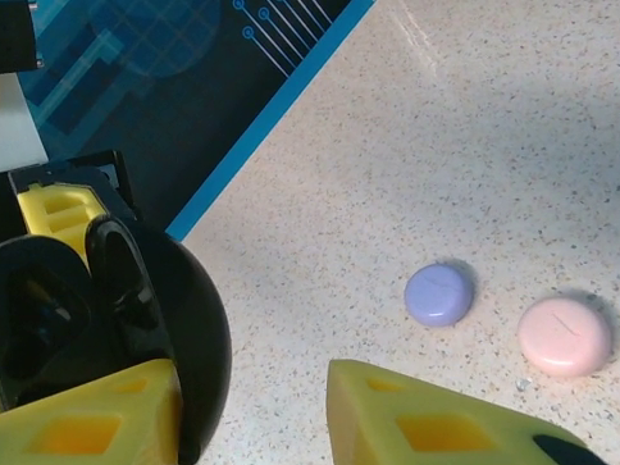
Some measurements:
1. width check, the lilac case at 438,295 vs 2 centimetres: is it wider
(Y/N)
Y
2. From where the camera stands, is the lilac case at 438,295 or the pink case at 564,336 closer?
I'd say the pink case.
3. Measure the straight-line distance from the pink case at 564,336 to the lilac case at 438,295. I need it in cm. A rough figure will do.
~9 centimetres
